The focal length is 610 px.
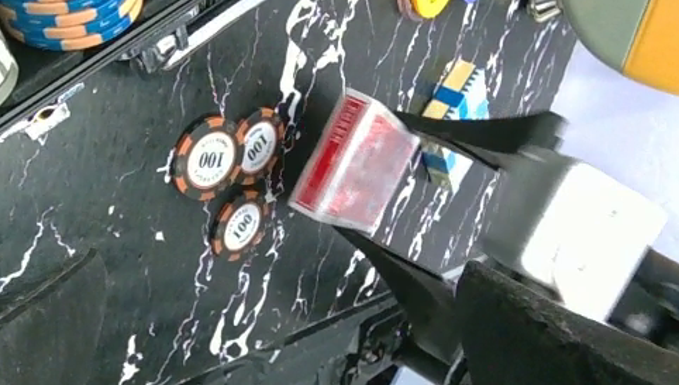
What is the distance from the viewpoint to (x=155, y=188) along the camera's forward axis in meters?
0.258

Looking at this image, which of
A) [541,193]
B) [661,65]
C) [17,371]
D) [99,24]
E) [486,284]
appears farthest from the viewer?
[661,65]

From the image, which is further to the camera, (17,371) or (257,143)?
(257,143)

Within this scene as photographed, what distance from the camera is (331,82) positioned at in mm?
339

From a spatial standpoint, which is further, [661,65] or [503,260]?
[661,65]

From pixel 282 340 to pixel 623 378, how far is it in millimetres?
355

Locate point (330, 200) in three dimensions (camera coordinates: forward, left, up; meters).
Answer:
(0.298, 0.005, -0.004)

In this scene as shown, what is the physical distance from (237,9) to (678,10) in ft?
1.206

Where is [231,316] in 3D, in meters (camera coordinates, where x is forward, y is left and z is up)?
(0.348, 0.063, -0.071)

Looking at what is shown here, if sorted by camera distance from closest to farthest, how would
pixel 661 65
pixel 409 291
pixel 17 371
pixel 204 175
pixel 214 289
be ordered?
pixel 17 371 < pixel 204 175 < pixel 409 291 < pixel 214 289 < pixel 661 65

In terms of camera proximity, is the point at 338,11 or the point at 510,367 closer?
the point at 510,367

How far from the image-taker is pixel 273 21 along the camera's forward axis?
11.00 inches

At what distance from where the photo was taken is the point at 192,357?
0.332 m

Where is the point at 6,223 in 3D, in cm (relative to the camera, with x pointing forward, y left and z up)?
(20.4, 11.7, -1.1)

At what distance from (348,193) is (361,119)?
0.135 ft

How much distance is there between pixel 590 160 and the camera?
791 mm

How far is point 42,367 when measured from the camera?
0.103 m

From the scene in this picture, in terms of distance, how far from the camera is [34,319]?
99 mm

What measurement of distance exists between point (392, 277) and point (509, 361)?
20.5 centimetres

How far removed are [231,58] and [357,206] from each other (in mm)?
108

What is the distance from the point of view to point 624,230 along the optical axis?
20.5cm

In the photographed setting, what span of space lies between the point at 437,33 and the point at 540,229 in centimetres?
25.7

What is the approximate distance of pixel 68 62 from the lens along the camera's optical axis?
154 millimetres
